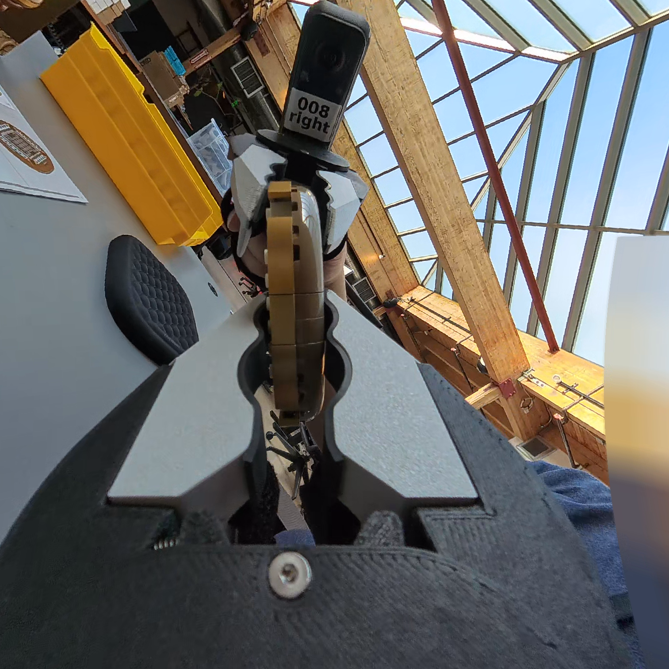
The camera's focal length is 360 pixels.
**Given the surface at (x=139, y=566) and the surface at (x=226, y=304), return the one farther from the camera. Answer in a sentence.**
The surface at (x=226, y=304) is further away.

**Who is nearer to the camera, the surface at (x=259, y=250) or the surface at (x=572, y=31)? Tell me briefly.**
Going with the surface at (x=259, y=250).

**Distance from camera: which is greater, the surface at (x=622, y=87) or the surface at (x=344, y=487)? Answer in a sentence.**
The surface at (x=622, y=87) is the farther one.

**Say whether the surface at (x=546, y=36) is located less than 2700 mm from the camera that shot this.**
nope

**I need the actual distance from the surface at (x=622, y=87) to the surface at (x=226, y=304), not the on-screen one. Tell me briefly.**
Approximately 6331 mm.

